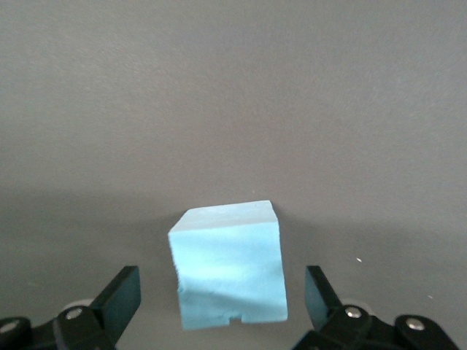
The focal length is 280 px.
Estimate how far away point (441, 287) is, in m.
0.219
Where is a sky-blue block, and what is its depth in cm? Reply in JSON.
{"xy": [224, 246], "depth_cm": 15.7}
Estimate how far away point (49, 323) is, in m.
0.107
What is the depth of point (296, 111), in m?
0.206
